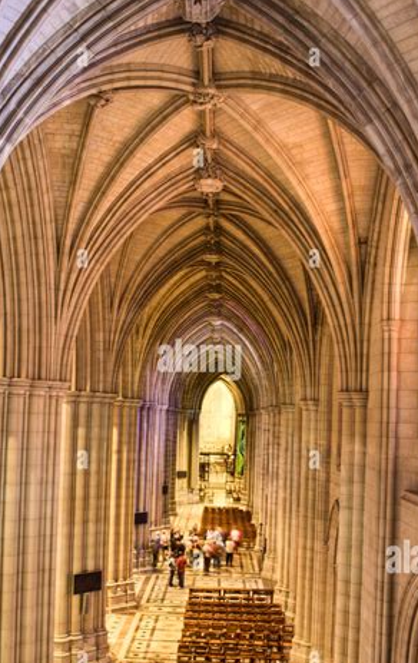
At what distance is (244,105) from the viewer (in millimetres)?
14523

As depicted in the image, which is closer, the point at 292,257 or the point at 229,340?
the point at 292,257

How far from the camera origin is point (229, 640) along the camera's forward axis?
20.2 metres

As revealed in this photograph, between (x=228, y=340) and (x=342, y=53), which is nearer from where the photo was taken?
(x=342, y=53)

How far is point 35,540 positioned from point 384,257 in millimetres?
8335

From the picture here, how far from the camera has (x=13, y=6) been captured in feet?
29.9

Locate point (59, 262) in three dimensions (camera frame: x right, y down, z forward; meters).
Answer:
(-2.95, -1.34, 14.91)

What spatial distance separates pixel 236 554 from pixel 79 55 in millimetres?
29876

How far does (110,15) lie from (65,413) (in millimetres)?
11765

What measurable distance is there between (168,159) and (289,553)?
15.1m

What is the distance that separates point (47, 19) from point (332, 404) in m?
13.7

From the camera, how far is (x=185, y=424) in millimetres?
57790

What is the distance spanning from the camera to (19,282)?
14147mm

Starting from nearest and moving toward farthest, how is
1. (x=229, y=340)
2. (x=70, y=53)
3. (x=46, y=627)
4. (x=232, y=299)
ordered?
(x=70, y=53)
(x=46, y=627)
(x=232, y=299)
(x=229, y=340)

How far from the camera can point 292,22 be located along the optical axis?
10490mm

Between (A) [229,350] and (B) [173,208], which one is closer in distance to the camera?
(B) [173,208]

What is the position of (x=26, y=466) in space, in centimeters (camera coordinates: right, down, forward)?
(-333, 245, 1347)

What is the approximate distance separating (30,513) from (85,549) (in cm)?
591

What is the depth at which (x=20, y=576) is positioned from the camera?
43.7 ft

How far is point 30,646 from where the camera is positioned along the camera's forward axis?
13275 mm

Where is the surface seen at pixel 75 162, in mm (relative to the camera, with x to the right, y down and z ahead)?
(-2571, -3221, 14682)

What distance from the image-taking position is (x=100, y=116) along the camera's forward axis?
14235 mm

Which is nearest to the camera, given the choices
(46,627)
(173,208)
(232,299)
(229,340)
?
(46,627)
